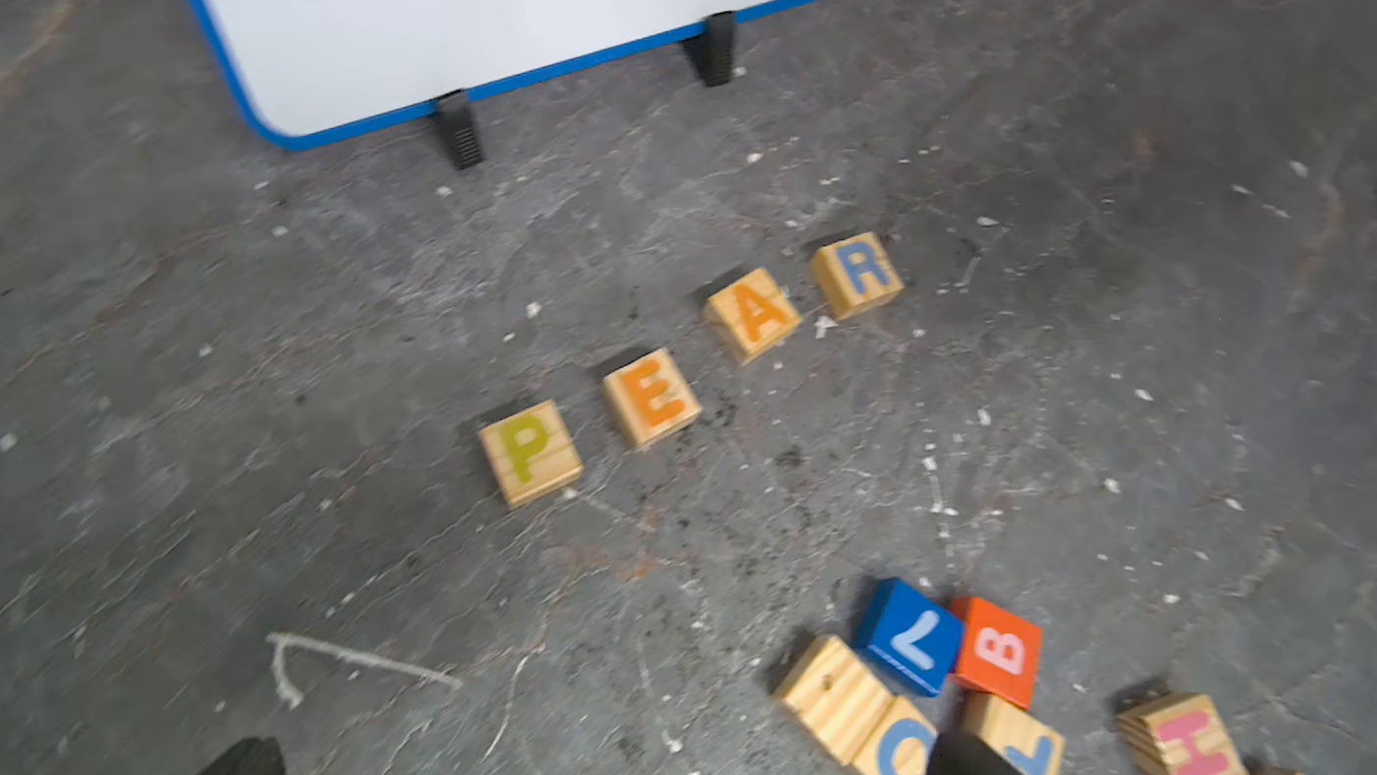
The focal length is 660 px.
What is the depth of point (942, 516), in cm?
27.9
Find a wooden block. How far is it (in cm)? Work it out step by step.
Pixel: (530, 445)
Edges: (513, 414), (548, 492)
Span in pixels = sqrt((548 - 513)**2 + (492 - 414)**2) = 85 px
True span ~ 3.1 cm
Depth = focal length * true span / span in pixels = 660 * 3.1 / 85 = 24.1 cm
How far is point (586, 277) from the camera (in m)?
0.296
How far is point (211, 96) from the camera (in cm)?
30.3
